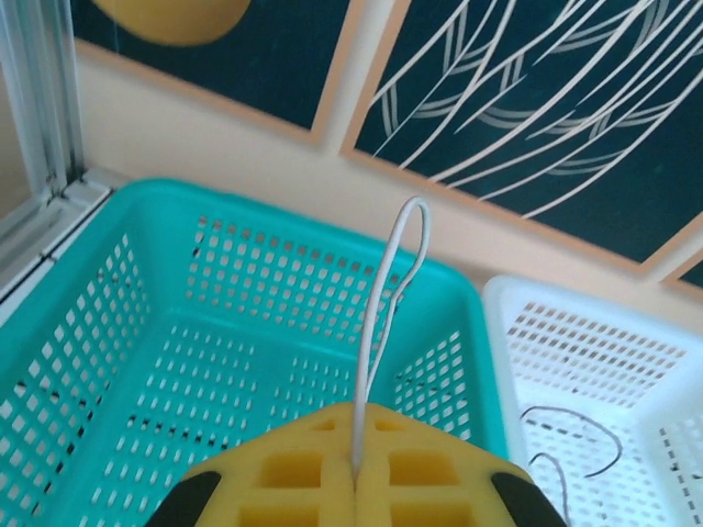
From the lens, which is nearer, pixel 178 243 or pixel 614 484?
pixel 178 243

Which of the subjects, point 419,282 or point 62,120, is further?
point 62,120

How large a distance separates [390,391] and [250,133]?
0.26 m

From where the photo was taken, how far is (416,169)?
1.315 ft

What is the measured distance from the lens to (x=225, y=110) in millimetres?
393

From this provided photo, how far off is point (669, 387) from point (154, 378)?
1.474 ft

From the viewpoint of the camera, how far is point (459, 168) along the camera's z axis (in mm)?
393

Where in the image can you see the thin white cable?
(379, 298)

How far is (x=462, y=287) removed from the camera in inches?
12.87

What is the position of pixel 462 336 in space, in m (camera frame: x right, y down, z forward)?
(0.079, 0.049, 0.304)

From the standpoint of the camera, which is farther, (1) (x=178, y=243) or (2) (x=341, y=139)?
(2) (x=341, y=139)

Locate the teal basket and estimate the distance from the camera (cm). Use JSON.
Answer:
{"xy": [122, 331], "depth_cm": 29.2}

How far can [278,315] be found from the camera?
353 millimetres

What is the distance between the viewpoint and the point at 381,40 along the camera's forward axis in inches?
13.11

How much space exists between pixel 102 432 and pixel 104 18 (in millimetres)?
324

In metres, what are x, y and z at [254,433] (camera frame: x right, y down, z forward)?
(-0.066, 0.117, 0.302)

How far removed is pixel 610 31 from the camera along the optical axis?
304mm

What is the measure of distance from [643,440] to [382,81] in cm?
41.0

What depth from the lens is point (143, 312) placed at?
316 mm
